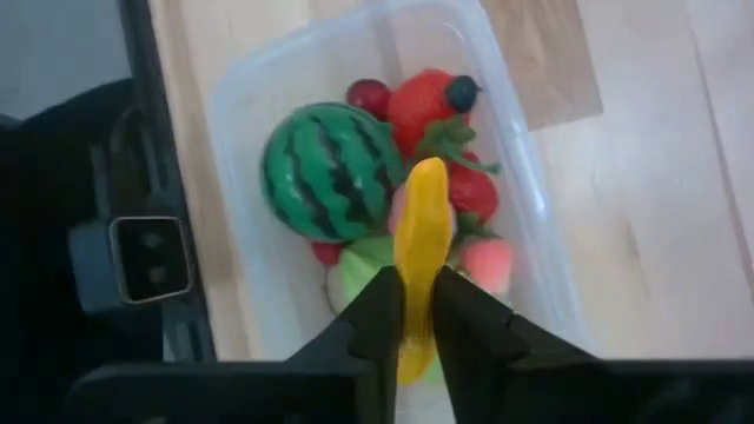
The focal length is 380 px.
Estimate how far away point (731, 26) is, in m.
0.170
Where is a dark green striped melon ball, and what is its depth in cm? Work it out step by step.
Position in the image: (331, 163)
Edges: (303, 236), (356, 108)
Size in the image = √((356 - 303)² + (236 - 108)²) = 139 px
Physical size ≈ 5.6 cm
Depth = focal length × physical size / size in the image = 380 × 5.6 / 139 = 15.3 cm
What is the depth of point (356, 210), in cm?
14.9
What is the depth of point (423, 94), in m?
0.161
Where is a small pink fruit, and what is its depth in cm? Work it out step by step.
Position in the image: (488, 253)
Edges: (461, 267), (511, 267)
Size in the image = 511 - 461 = 50 px
Physical size ≈ 2.2 cm
Depth = focal length × physical size / size in the image = 380 × 2.2 / 50 = 16.7 cm
